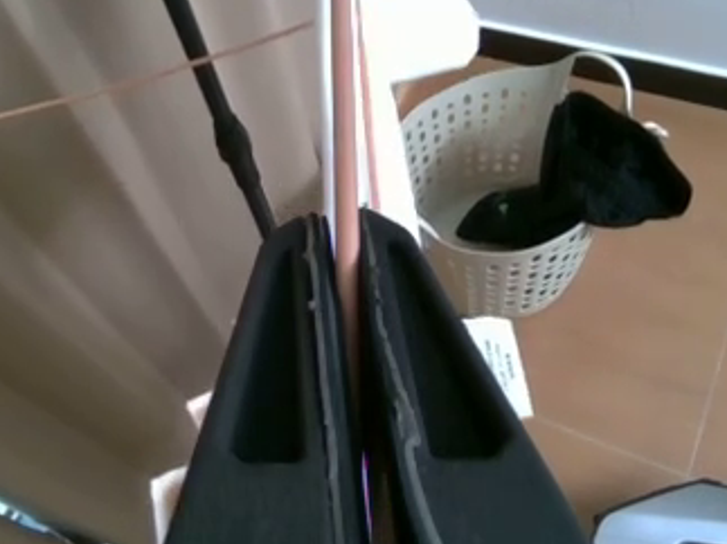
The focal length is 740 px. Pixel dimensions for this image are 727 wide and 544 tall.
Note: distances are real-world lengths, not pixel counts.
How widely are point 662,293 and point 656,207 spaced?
1.165ft

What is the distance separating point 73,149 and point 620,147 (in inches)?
32.99

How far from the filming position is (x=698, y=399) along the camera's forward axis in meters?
1.373

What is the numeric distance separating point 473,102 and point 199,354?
70.0 centimetres

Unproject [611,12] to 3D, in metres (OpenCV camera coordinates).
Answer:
(0.519, -0.552, 1.621)

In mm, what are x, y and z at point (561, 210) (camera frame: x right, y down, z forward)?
(321, -102, 1252)

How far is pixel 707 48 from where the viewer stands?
157.7cm

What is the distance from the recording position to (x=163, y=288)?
3.641 feet

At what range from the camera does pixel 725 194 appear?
62.20 inches

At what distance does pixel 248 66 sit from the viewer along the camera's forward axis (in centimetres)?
111.4

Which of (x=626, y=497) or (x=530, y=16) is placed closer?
(x=626, y=497)

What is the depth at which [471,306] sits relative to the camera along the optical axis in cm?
141.6

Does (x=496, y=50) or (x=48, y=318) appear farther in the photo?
(x=496, y=50)

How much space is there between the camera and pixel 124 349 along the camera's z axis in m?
1.075

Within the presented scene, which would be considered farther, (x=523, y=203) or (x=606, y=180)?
(x=523, y=203)

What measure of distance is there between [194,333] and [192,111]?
1.333 feet

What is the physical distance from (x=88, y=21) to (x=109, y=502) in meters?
0.758

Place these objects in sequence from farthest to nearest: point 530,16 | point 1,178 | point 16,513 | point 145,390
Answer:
point 530,16, point 145,390, point 16,513, point 1,178

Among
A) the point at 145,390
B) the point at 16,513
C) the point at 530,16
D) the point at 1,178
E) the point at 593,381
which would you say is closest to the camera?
the point at 1,178

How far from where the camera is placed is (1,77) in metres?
0.697

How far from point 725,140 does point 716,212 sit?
0.620 ft

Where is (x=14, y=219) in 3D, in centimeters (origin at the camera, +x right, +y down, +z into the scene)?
(-38.6, -5.9, 77.4)

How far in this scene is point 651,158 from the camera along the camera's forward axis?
3.945 ft
